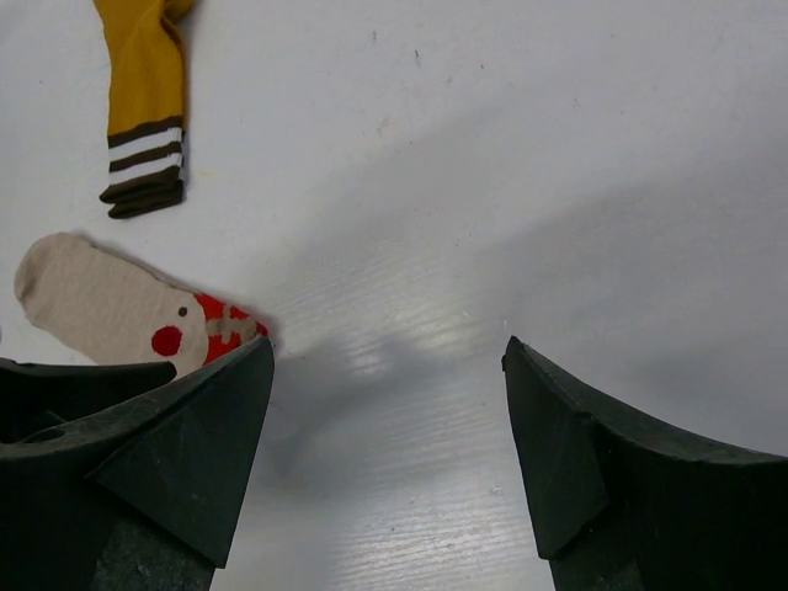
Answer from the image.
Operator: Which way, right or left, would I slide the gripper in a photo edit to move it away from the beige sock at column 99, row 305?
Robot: right
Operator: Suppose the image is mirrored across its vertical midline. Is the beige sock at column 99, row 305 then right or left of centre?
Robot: right
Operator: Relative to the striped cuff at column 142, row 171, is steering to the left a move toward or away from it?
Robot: toward
